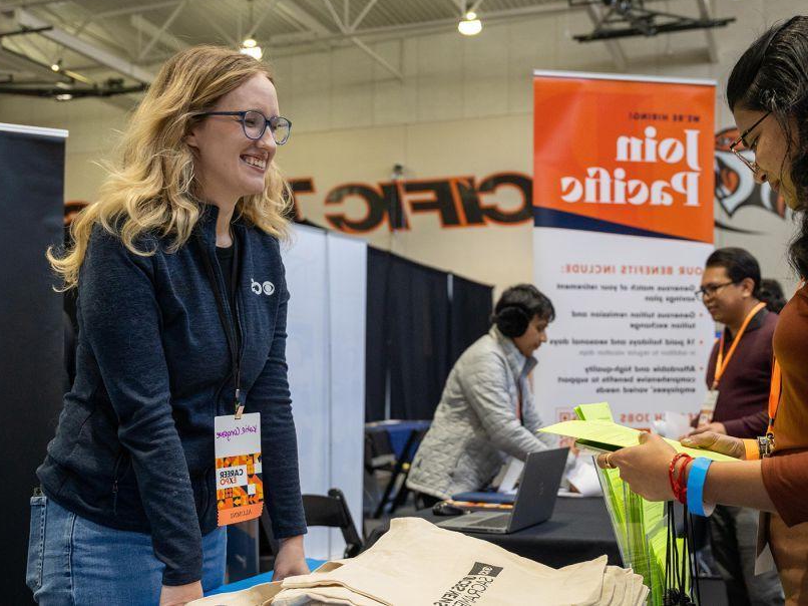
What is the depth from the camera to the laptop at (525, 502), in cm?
218.9
